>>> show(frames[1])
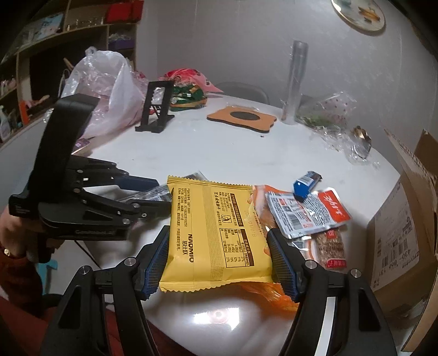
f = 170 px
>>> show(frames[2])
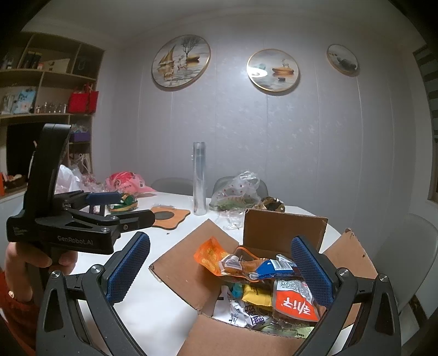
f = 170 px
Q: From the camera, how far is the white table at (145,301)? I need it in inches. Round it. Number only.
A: 9
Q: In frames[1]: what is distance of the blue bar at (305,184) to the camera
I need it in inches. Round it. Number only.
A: 8
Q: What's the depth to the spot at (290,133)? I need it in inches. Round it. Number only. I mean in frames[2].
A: 44
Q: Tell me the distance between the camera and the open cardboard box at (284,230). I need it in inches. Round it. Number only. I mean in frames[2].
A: 9
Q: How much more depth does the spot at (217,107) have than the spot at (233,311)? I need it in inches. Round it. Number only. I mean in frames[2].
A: 40
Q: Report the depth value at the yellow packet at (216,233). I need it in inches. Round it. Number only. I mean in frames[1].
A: 4
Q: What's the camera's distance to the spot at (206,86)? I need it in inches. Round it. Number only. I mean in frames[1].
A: 26
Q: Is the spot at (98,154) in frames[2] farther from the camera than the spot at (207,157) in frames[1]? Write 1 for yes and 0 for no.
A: 1
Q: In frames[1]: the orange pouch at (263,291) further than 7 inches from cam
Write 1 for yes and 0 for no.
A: 0
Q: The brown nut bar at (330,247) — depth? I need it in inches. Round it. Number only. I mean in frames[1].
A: 6
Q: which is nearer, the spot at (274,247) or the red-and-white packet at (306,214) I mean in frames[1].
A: spot at (274,247)
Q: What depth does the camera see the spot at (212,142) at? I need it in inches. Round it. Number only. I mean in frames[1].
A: 14
